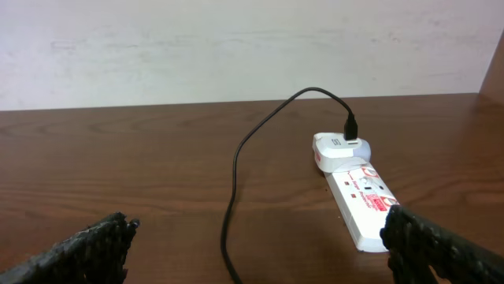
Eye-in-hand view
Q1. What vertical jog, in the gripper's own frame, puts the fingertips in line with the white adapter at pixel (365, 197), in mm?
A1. down by 114 millimetres

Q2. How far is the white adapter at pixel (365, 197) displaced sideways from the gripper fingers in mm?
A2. right by 135 millimetres

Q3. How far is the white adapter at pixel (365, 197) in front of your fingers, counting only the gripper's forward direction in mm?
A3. 174 millimetres

